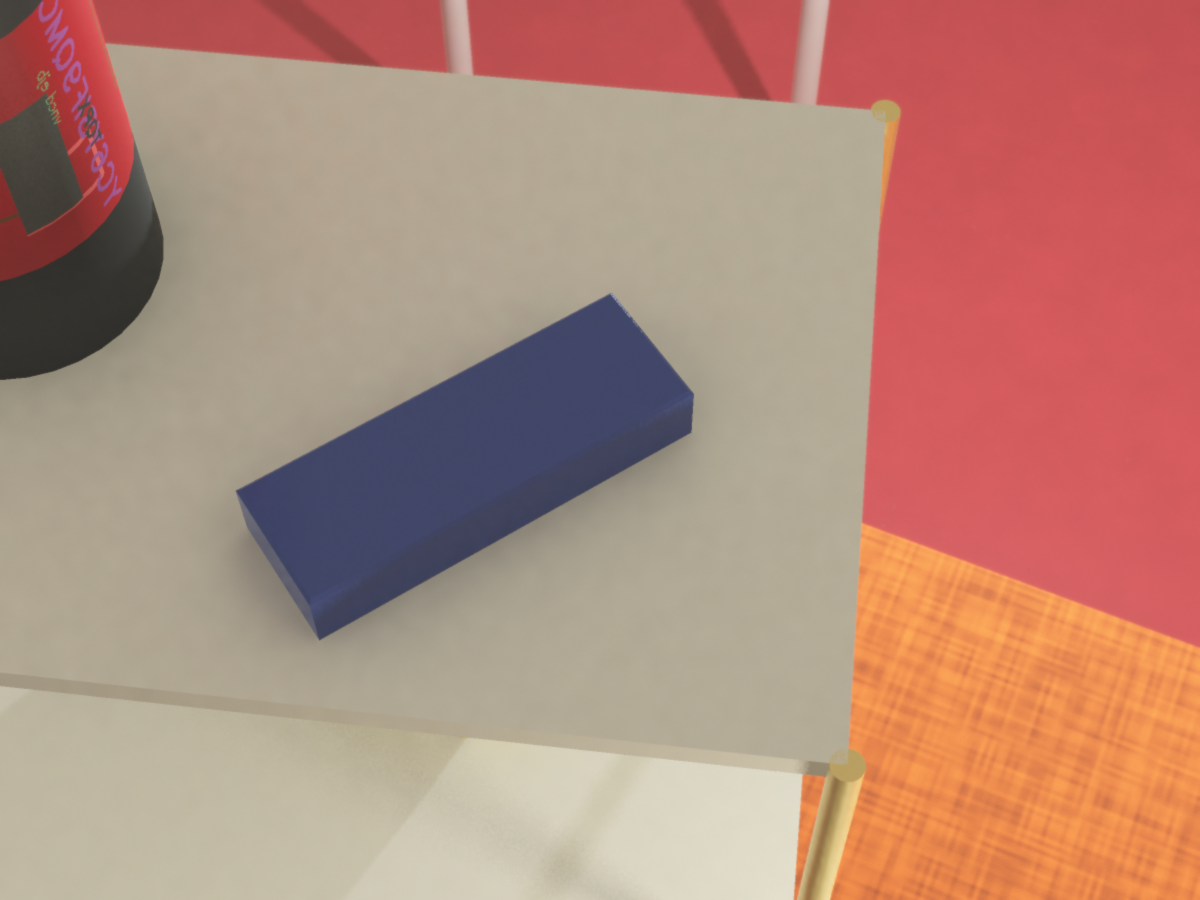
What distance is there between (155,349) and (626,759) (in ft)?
0.748

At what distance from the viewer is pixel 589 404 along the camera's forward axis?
48.0 centimetres

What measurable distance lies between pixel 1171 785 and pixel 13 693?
646 mm

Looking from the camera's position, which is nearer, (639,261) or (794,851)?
(639,261)

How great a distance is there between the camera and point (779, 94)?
2341mm

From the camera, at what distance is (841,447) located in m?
0.496

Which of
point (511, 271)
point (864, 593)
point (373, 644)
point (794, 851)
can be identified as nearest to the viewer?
point (373, 644)

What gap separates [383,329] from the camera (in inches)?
20.30

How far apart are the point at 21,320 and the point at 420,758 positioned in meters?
0.229

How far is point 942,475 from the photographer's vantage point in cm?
206.1

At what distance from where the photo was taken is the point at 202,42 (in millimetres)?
2390

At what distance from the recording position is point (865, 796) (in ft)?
3.472

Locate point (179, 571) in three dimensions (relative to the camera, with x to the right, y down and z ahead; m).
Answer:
(-0.101, 0.029, 0.478)

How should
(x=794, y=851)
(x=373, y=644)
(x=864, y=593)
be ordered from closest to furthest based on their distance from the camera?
(x=373, y=644) < (x=794, y=851) < (x=864, y=593)

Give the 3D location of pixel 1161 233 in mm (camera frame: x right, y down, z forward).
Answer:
(632, -244, 2228)

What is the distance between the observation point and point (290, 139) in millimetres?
550

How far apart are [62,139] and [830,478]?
200mm

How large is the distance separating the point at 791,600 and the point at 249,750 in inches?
9.98

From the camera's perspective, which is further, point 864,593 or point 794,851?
point 864,593

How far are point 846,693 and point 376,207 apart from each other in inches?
7.34

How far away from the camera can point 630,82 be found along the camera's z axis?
2.352 metres

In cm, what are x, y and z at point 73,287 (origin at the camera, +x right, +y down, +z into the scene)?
(-13.0, -4.0, 48.9)
